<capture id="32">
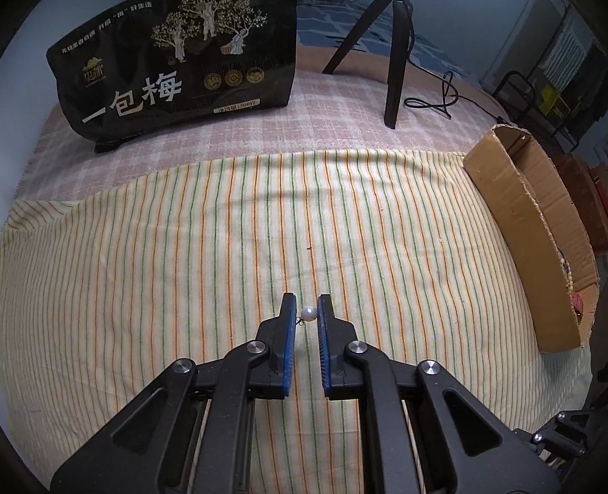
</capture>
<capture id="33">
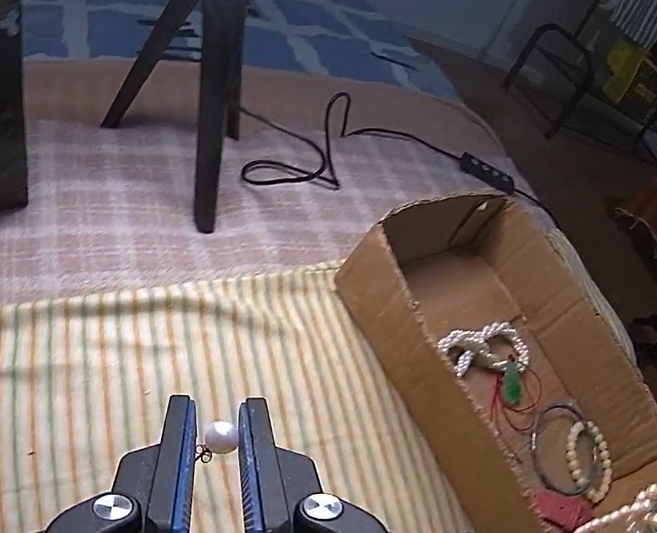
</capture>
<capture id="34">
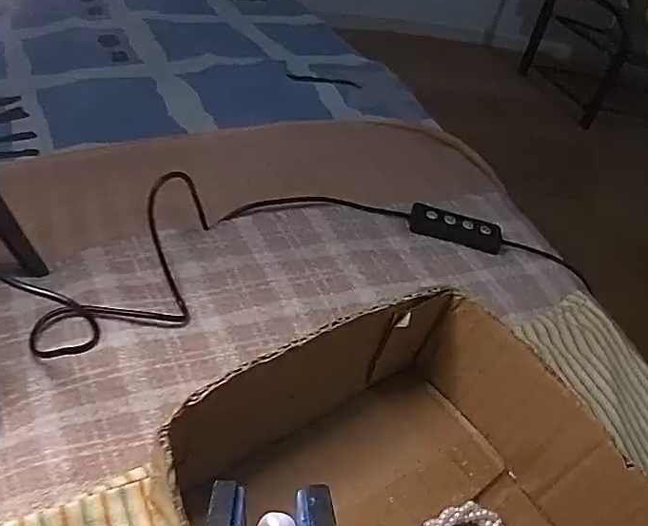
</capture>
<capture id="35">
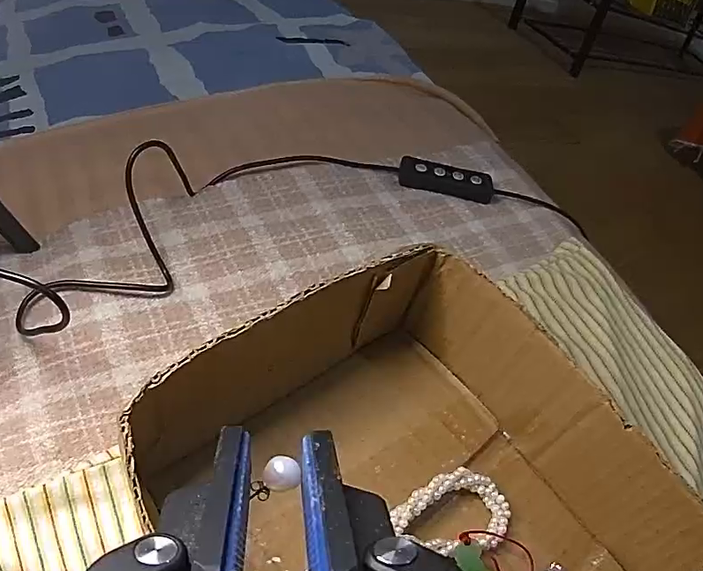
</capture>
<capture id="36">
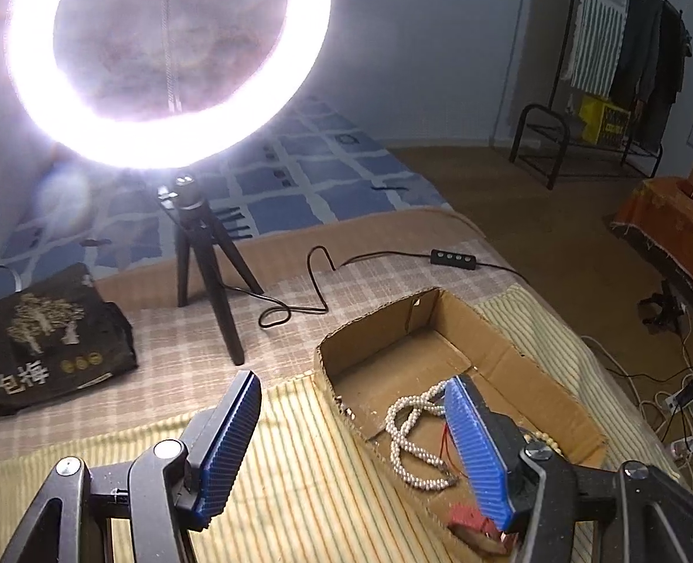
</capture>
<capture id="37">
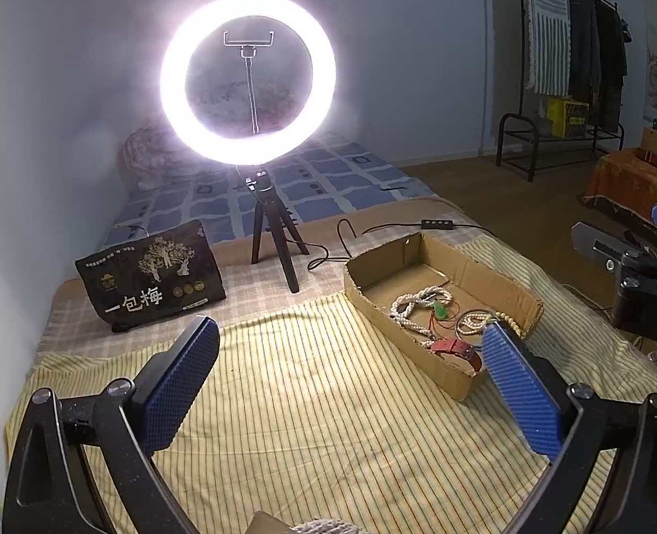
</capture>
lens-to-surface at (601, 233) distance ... 11.7 centimeters
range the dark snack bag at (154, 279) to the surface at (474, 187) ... 167.5 centimeters
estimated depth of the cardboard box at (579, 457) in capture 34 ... 24.7 centimeters
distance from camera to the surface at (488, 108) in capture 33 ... 167.0 centimeters
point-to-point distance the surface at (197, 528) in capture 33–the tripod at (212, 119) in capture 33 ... 23.7 centimeters
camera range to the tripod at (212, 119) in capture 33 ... 29.6 centimeters
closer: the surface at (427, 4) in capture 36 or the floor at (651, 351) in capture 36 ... The floor at (651, 351) in capture 36
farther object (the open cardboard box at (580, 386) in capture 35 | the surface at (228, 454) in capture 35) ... The open cardboard box at (580, 386) in capture 35
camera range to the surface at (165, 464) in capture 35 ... 20.5 centimeters
